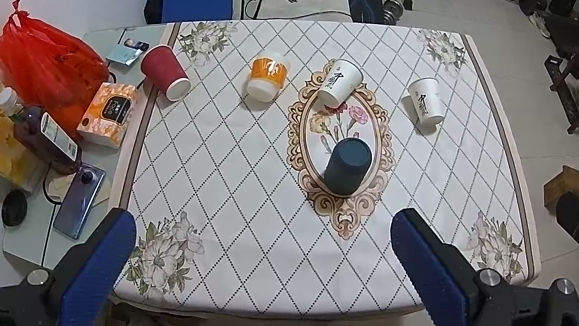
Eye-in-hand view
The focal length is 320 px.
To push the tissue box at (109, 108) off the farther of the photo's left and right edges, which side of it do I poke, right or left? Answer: left
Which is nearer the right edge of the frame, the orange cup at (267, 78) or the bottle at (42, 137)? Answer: the orange cup
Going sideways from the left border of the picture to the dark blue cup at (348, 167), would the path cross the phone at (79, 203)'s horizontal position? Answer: yes
